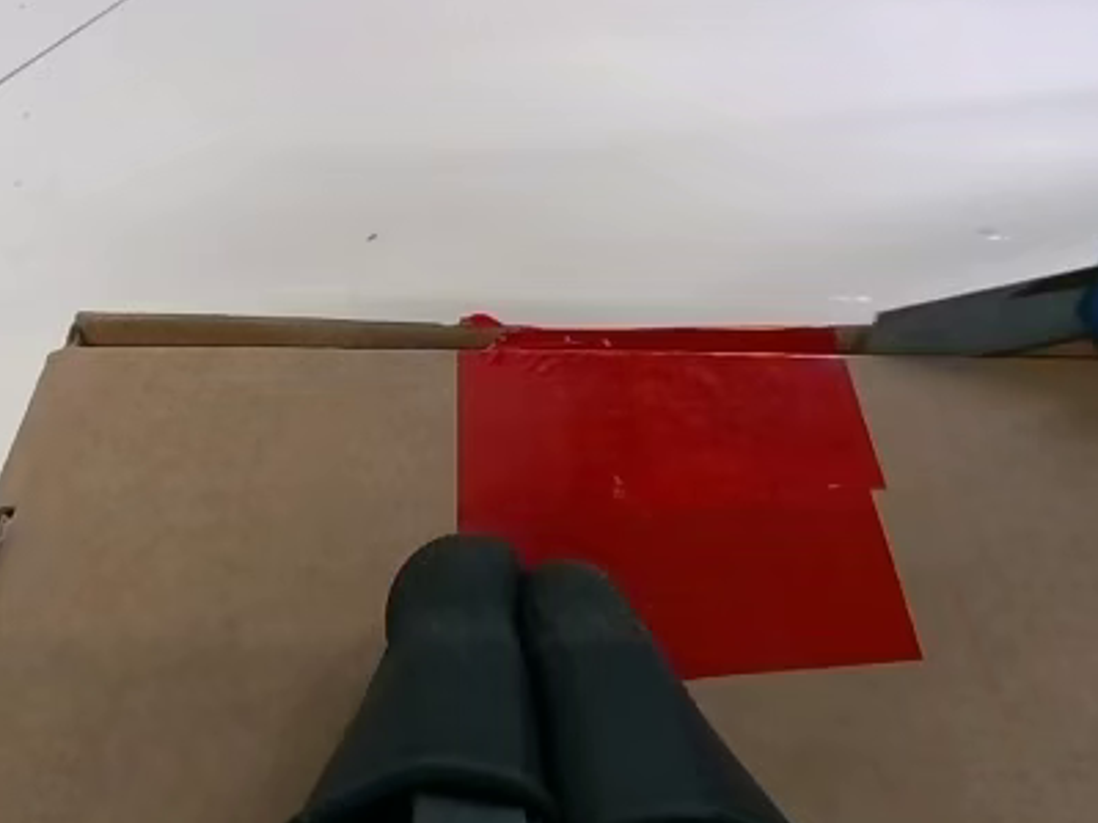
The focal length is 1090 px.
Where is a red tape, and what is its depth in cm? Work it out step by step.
Position in the image: (692, 510)
Edges: (457, 507), (878, 517)
Size in the image = sqrt((878 - 457)^2 + (517 - 507)^2) = 421 px
Physical size: about 4.8 cm
Distance = focal length * physical size / size in the image = 1090 * 4.8 / 421 = 12.4 cm
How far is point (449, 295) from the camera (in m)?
0.231
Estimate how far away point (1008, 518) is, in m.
0.123
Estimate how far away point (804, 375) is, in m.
0.139
